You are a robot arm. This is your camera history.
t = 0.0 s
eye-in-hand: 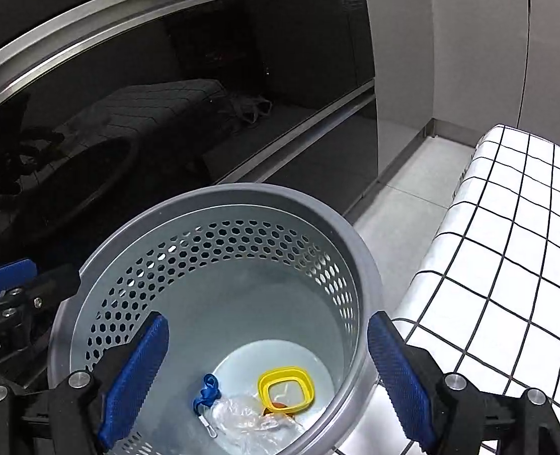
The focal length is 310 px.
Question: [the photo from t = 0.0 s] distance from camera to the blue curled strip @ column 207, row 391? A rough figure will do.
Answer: Around 380 mm

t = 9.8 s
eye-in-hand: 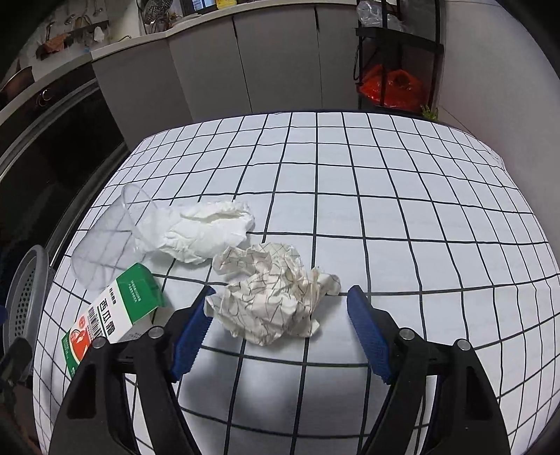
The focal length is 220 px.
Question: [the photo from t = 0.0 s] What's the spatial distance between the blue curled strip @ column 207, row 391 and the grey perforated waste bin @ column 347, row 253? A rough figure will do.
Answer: Around 309 mm

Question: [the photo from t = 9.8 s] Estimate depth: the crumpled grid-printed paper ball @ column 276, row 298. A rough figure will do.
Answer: Around 93 mm

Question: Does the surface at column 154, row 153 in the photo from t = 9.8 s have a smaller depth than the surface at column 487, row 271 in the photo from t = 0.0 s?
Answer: No

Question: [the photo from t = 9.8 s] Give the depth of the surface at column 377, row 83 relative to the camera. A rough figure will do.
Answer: Around 527 mm

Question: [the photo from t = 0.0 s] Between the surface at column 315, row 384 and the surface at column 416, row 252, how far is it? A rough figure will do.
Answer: Around 511 mm

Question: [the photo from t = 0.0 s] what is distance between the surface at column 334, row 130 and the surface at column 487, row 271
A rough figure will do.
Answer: Around 473 mm

